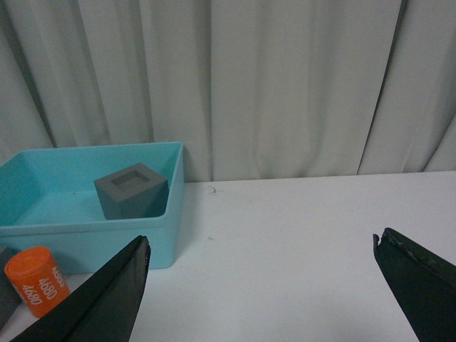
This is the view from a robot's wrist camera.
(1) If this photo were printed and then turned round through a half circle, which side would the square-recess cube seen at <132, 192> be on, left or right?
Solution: Right.
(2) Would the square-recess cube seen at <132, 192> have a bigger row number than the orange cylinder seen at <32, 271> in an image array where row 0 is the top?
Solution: No.
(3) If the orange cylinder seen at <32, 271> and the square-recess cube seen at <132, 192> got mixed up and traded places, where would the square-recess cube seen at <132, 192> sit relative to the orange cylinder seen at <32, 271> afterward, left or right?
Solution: Left.
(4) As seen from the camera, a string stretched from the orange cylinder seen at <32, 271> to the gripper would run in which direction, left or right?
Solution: Right.
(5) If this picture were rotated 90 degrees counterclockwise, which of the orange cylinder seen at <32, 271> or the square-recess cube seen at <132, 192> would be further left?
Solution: The square-recess cube.
